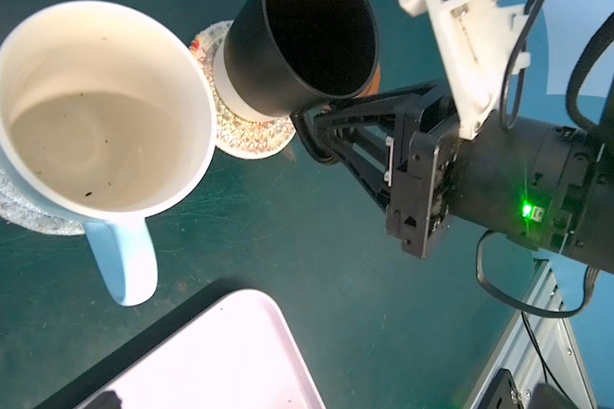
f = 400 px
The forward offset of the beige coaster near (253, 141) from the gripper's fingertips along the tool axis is 23 centimetres.
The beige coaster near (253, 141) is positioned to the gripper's left.
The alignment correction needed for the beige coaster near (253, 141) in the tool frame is 5 centimetres to the left and 4 centimetres down.
